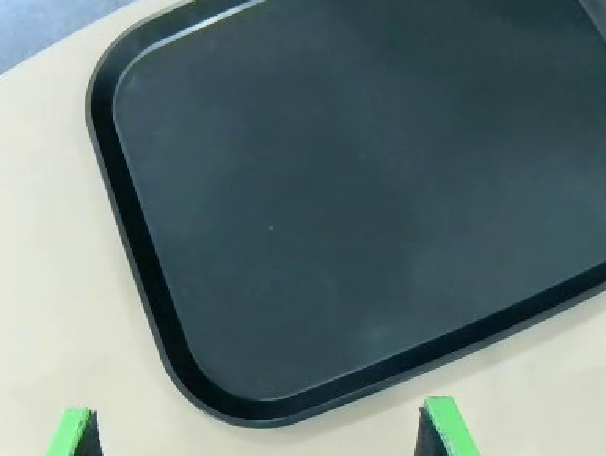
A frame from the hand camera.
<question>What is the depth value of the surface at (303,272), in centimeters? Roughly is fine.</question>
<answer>About 31 cm</answer>
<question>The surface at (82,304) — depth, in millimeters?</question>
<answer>About 328 mm</answer>
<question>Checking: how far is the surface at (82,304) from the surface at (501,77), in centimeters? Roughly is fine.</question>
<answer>About 29 cm</answer>
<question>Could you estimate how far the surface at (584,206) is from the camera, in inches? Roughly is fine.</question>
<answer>About 12 in</answer>
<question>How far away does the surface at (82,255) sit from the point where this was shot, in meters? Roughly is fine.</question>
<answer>About 0.33 m</answer>
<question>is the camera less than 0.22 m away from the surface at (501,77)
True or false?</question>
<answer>False</answer>
